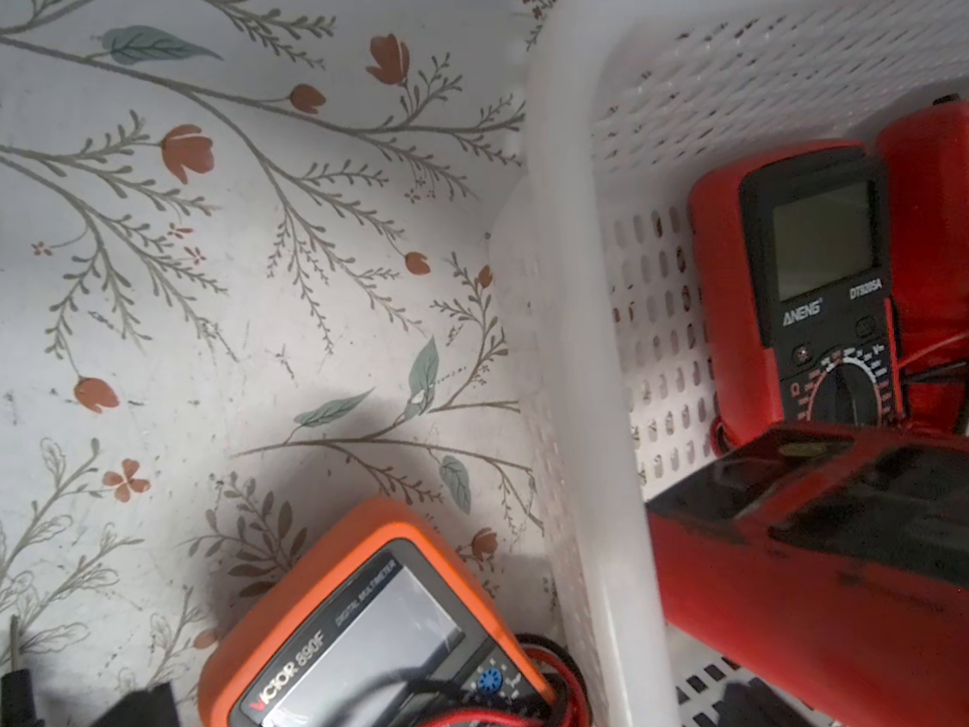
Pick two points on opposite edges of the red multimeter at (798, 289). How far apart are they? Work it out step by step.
True size ≈ 7.9 cm
Edge pixels: (704, 303), (889, 277)
Apparent size = sqrt((889 - 704)^2 + (303 - 277)^2) = 187 px
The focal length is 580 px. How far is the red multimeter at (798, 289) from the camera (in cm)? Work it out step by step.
Distance = focal length * true size / apparent size = 580 * 7.9 / 187 = 24.5 cm
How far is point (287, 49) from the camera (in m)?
0.187
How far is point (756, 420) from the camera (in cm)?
23.7
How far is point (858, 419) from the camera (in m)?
0.245
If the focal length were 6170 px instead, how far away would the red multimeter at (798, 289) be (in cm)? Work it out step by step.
Distance = focal length * true size / apparent size = 6170 * 7.9 / 187 = 260.7 cm
